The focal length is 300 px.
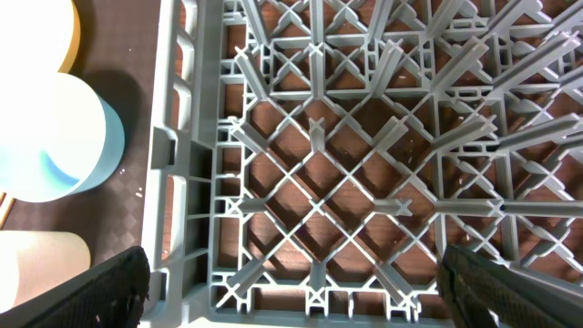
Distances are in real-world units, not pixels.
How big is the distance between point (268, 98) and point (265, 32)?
0.196ft

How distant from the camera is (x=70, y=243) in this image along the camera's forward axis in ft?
0.910

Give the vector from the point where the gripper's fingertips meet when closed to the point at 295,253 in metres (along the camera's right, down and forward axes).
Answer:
(0.006, 0.049, 0.177)

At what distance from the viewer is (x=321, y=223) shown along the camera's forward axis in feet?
0.897

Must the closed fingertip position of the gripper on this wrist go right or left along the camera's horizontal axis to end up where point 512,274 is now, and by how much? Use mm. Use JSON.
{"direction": "right", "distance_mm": 53}

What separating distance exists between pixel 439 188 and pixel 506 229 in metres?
0.062

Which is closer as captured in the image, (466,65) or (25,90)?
(466,65)

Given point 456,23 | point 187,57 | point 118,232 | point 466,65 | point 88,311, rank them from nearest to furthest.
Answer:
point 88,311
point 466,65
point 187,57
point 456,23
point 118,232

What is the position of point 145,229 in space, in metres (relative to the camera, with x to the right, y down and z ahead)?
(-0.092, 0.043, 0.189)

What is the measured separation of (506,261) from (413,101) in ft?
0.503

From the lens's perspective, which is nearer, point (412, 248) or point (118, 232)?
point (412, 248)

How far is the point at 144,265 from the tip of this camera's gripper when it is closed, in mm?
47

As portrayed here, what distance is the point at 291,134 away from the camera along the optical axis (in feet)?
0.938

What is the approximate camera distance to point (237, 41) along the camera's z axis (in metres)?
0.303

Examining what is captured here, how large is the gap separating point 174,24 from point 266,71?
0.097m

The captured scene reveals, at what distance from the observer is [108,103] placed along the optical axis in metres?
0.314

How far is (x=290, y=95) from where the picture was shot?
10.90 inches

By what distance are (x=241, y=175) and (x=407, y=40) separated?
0.653 feet

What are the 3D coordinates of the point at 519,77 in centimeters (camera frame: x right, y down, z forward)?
(18.2, -6.7, 23.0)

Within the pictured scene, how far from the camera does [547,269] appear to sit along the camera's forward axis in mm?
242

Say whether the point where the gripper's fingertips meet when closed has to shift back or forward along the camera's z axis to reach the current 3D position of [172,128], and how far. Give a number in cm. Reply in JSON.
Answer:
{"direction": "forward", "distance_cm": 11.7}

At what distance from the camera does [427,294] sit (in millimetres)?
253

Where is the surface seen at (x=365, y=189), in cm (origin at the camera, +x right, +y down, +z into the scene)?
(6.9, 2.3, 26.4)

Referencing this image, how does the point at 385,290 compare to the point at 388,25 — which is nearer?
the point at 385,290

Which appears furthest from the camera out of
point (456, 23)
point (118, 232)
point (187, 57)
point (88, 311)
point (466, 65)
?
point (118, 232)

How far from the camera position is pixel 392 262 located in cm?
25.9

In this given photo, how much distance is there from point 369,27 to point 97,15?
300 millimetres
